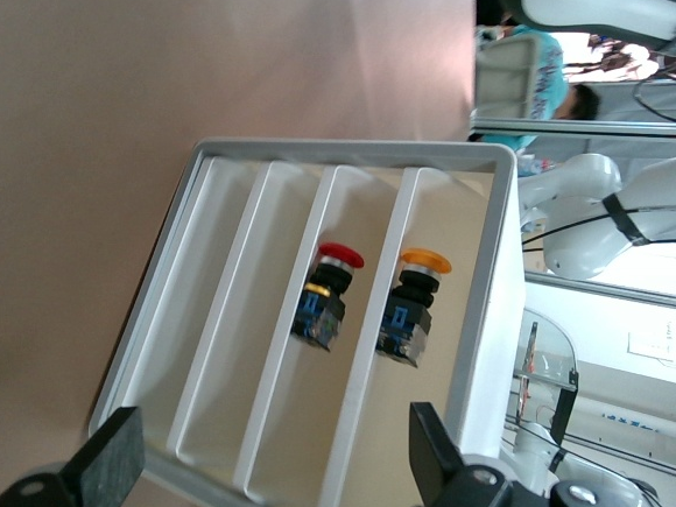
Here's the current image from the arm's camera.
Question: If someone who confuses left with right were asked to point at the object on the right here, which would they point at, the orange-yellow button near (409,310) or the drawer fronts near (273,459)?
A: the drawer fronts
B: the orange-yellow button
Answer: A

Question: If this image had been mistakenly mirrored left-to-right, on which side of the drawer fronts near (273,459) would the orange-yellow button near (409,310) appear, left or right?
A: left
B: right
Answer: A

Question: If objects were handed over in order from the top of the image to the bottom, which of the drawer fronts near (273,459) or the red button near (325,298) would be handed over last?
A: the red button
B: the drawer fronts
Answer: B

